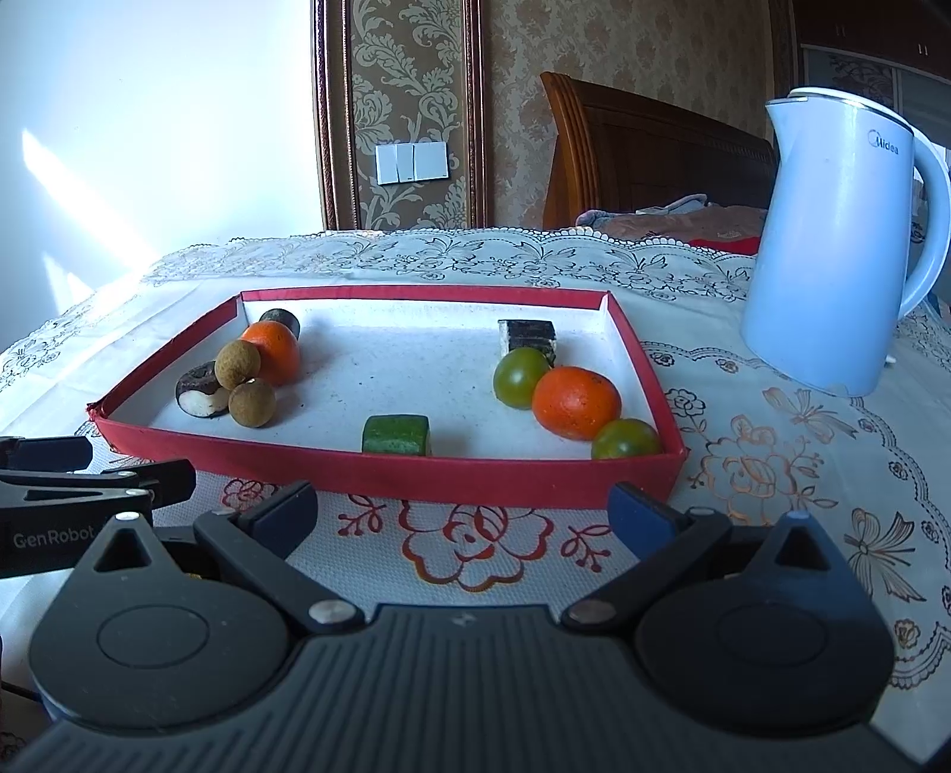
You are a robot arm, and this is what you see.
(1) In a swap of the small brown fruit at (239, 358) and the pale blue kettle, is the small brown fruit at (239, 358)'s trip across the image toward the right or left?
A) right B) left
Solution: A) right
(2) If a vertical line swept across the image from left to right, which would it hit last: the pale blue kettle or the small brown fruit at (239, 358)?
A) the pale blue kettle B) the small brown fruit
Solution: A) the pale blue kettle
